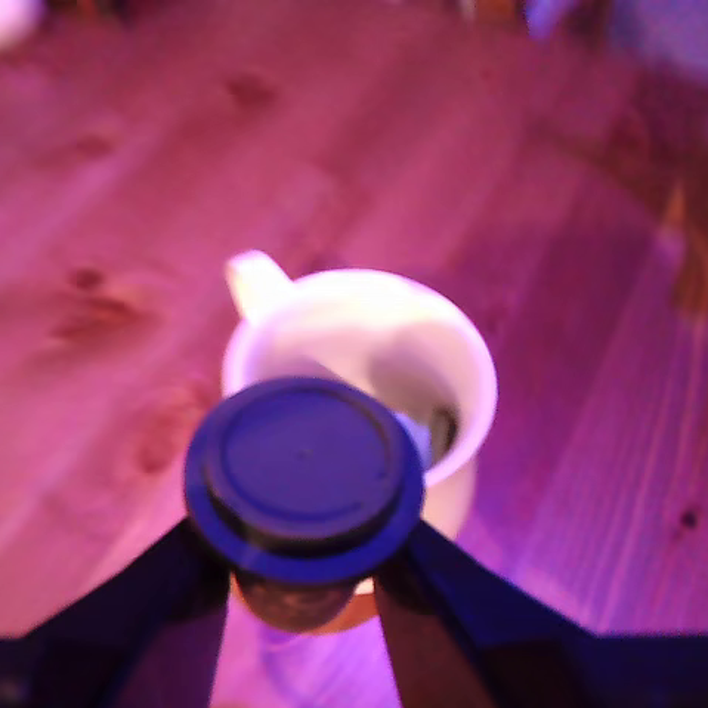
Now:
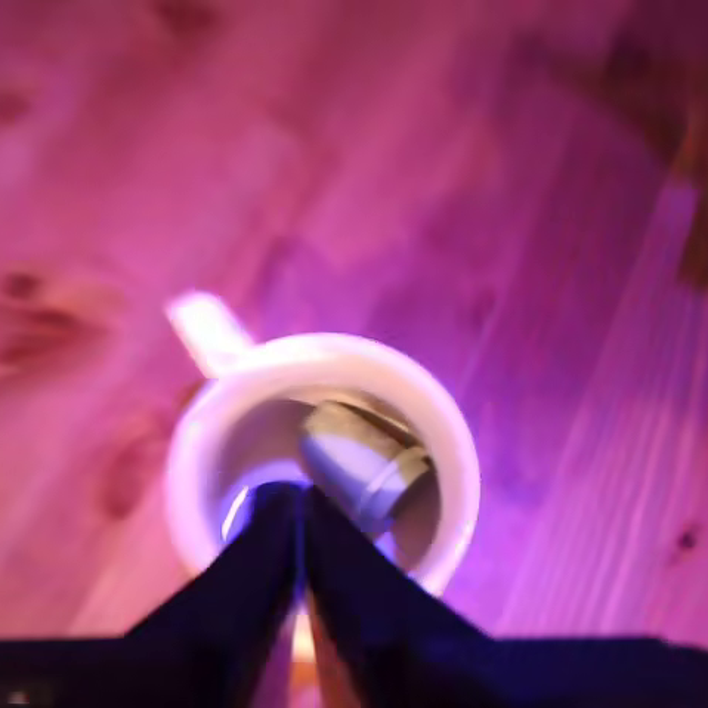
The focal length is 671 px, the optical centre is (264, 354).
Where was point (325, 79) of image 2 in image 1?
[362, 141]
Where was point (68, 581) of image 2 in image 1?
[101, 521]
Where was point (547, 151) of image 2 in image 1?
[553, 203]
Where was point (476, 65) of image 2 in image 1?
[491, 138]
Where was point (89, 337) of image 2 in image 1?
[141, 322]
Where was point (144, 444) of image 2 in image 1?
[182, 411]
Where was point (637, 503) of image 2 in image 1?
[642, 488]
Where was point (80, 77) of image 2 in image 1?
[155, 129]
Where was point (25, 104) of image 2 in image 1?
[110, 146]
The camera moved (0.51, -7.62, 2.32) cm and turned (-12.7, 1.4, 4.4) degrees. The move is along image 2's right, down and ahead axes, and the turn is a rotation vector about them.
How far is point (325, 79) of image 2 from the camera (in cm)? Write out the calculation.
Same point in image 1: (362, 141)
Lens distortion: small
Without the rotation = (362, 141) rotated by (12.7, -1.4, -4.4) degrees = (330, -44)
Parallax in y = -44 - 79 = -123 px
Pixels from centre = -44 - 354 = -398 px
Depth = (focal length · move down - pixels from centre · move ahead) / parallax = (671 · (-7.62) - (-398) · 2.32) / (-123) = (-5113.02 - (-923.36)) / (-123) = -4189.66 / (-123) = 34.1 cm
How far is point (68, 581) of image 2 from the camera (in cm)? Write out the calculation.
Same point in image 1: (101, 521)
Lens distortion: small
Without the rotation = (101, 521) rotated by (12.7, -1.4, -4.4) degrees = (96, 382)
Parallax in y = 382 - 581 = -199 px
Pixels from centre = 382 - 354 = 28 px
Depth = (focal length · move down - pixels from centre · move ahead) / parallax = (671 · (-7.62) - 28 · 2.32) / (-199) = (-5113.02 - 64.96) / (-199) = -5177.98 / (-199) = 26.0 cm
